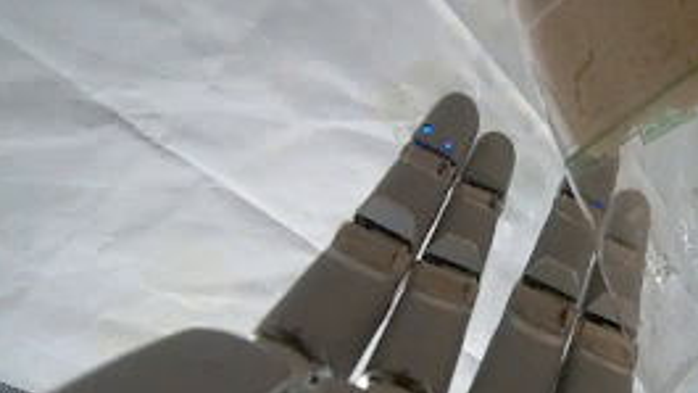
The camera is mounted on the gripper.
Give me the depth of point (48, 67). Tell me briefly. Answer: I'd say 51.8 centimeters.
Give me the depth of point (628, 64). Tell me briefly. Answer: I'd say 10.1 centimeters.
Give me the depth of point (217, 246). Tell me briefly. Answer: I'd say 59.9 centimeters.
